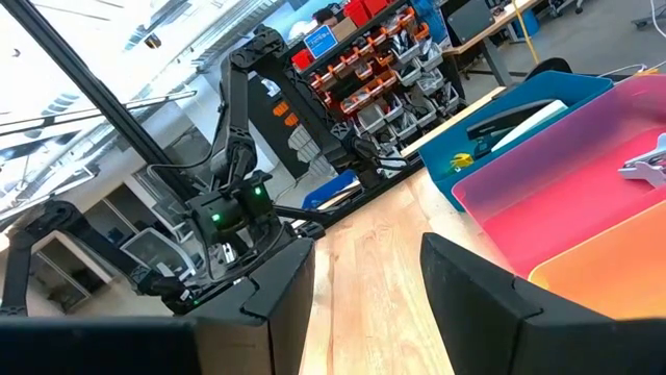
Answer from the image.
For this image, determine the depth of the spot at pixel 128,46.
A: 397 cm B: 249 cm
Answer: A
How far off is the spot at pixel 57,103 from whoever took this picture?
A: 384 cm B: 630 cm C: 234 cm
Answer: A
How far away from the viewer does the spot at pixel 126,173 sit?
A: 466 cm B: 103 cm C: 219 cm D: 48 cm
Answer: A
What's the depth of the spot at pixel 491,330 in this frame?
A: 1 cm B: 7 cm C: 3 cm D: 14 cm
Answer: B
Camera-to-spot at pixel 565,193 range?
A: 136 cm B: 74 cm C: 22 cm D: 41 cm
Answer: D
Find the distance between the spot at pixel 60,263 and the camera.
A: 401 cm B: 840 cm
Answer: A
